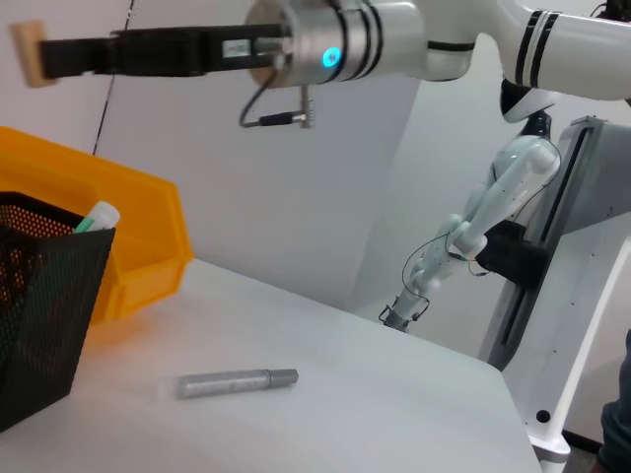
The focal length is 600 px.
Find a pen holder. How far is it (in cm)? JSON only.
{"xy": [51, 265], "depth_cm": 30.9}
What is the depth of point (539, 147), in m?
1.773
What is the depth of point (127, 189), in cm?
54.6
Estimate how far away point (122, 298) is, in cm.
43.3
